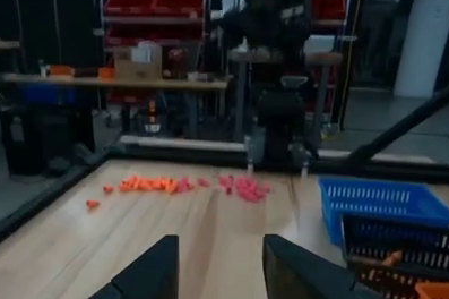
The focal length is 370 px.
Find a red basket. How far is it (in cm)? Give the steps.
Location: (128, 1)
Edge pixels: (105, 2), (152, 2)
Apparent size = 152 - 105 = 47 px
Actual size ~ 49.0 cm
Depth = focal length * actual size / apparent size = 370 * 49.0 / 47 = 385.7 cm
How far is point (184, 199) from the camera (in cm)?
61.4
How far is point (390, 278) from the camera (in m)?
0.371
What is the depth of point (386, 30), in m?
4.799
